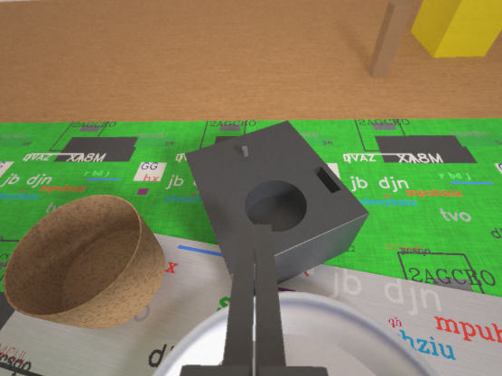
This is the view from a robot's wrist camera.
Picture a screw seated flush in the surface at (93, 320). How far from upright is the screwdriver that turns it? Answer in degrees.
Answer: 88°
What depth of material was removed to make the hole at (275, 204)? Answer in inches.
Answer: 1.0 inches
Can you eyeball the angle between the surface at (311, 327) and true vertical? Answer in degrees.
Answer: 62°
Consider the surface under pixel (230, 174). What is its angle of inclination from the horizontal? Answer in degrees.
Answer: 0°
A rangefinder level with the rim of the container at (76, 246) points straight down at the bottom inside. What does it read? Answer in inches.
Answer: 2.4 inches
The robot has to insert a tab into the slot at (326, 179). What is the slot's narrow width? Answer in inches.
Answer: 0.4 inches
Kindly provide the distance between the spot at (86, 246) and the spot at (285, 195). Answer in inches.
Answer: 8.8 inches
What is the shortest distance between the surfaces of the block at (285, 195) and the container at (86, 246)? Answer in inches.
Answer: 2.1 inches
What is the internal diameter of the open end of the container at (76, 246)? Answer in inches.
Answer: 4.0 inches
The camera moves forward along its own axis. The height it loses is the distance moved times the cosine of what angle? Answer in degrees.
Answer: 38°
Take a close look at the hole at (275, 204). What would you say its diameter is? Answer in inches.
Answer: 2.1 inches
